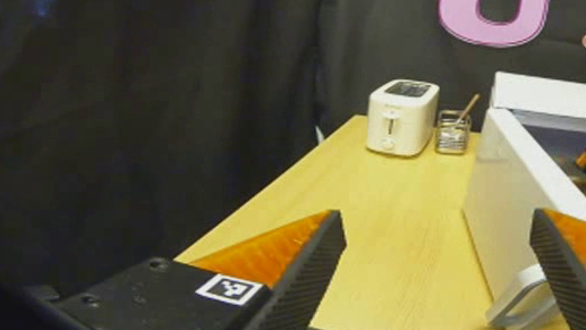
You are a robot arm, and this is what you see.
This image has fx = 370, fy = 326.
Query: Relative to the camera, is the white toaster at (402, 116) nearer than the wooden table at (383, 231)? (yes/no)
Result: No.
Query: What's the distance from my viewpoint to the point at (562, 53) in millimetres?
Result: About 639 mm.
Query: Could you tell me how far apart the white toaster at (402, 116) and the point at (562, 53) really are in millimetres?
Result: They're about 445 mm apart.
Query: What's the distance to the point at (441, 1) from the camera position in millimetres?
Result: Somewhere near 737 mm.
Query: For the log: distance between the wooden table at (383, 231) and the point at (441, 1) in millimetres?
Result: That's roughly 634 mm.
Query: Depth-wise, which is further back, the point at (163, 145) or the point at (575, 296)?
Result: The point at (163, 145) lies farther out.
